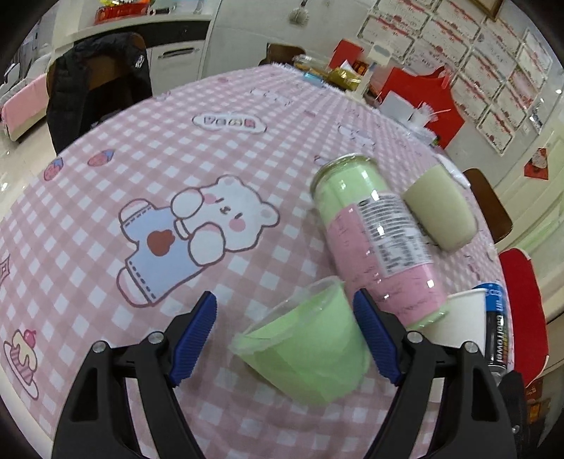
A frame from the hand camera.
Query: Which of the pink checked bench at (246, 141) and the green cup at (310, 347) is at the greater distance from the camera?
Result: The pink checked bench
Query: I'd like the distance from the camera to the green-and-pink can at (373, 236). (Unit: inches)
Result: 4.7 inches
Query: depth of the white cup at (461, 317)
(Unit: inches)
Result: 4.3 inches
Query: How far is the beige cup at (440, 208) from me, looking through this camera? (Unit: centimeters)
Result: 21.4 centimeters
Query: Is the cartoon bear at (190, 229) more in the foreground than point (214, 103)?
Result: Yep
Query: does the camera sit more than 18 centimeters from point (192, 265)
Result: Nope
